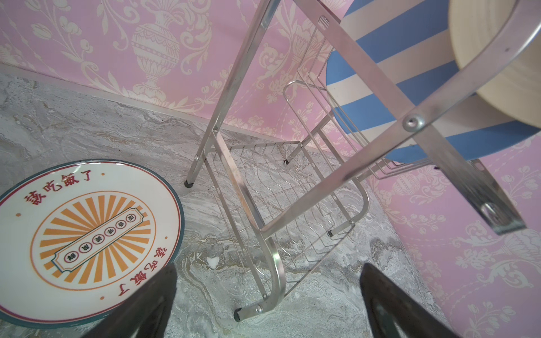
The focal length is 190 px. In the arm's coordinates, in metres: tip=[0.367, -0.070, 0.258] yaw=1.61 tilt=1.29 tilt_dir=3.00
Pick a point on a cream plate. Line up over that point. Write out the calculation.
Cream plate: at (93, 218)
Going straight down, the gripper lands at: (166, 328)
Gap right in the picture ≈ -0.134 m
Gap up in the picture ≈ 0.102 m
Picture right, in the arm's axes = (cos(yaw), sin(yaw)) = (cos(1.61), sin(1.61)) = (-0.039, 0.999)
Picture up, in the arm's axes = (-sin(yaw), cos(yaw)) = (-0.999, -0.039)
Move = gap right × picture right + gap up × picture up = -0.134 × (-0.039, 0.999) + 0.102 × (-0.999, -0.039) = (-0.097, -0.138) m
Goal = tip + move = (0.367, -0.070) + (-0.097, -0.138) = (0.270, -0.208) m
Length of the move = √((-0.097)² + (-0.138)²) = 0.169 m
Lined up before the move (within 0.02 m)? 0.169 ≥ 0.02, so no
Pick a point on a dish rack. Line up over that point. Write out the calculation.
Dish rack: at (290, 193)
Going straight down, the gripper lands at: (166, 328)
Gap right in the picture ≈ 0.224 m
Gap up in the picture ≈ 0.287 m
Picture right, in the arm's axes = (cos(yaw), sin(yaw)) = (cos(1.61), sin(1.61)) = (-0.039, 0.999)
Picture up, in the arm's axes = (-sin(yaw), cos(yaw)) = (-0.999, -0.039)
Move = gap right × picture right + gap up × picture up = 0.224 × (-0.039, 0.999) + 0.287 × (-0.999, -0.039) = (-0.295, 0.213) m
Goal = tip + move = (0.367, -0.070) + (-0.295, 0.213) = (0.072, 0.143) m
Length of the move = √((-0.295)² + 0.213²) = 0.364 m
Lined up before the move (within 0.02 m)? 0.364 ≥ 0.02, so no
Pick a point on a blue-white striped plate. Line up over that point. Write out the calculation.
Blue-white striped plate: at (401, 31)
Going straight down, the gripper lands at: (166, 328)
Gap right in the picture ≈ 0.088 m
Gap up in the picture ≈ 0.201 m
Picture right, in the arm's axes = (cos(yaw), sin(yaw)) = (cos(1.61), sin(1.61)) = (-0.039, 0.999)
Picture up, in the arm's axes = (-sin(yaw), cos(yaw)) = (-0.999, -0.039)
Move = gap right × picture right + gap up × picture up = 0.088 × (-0.039, 0.999) + 0.201 × (-0.999, -0.039) = (-0.204, 0.080) m
Goal = tip + move = (0.367, -0.070) + (-0.204, 0.080) = (0.163, 0.010) m
Length of the move = √((-0.204)² + 0.080²) = 0.219 m
Lined up before the move (within 0.02 m)? 0.219 ≥ 0.02, so no
